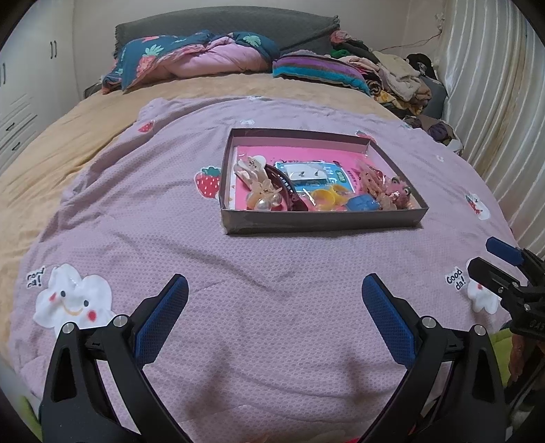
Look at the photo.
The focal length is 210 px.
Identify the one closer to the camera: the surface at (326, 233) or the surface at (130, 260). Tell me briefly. The surface at (130, 260), I think.
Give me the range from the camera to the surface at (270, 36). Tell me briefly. Its depth is about 138.0 cm.
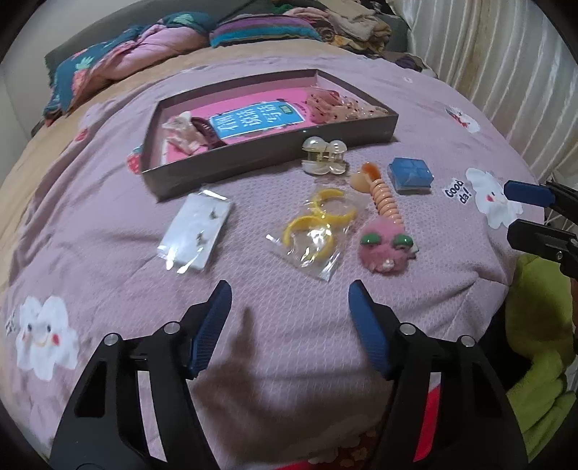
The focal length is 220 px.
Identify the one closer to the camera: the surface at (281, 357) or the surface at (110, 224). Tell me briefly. The surface at (281, 357), I think.
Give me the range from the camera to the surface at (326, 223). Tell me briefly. Its depth is about 16.8 cm.
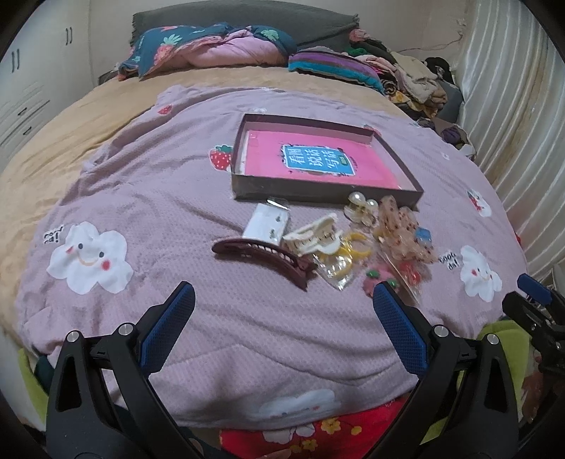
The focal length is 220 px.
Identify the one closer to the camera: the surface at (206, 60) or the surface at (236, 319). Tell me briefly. The surface at (236, 319), I think.
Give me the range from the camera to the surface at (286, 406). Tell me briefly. Its depth is about 16.2 cm.
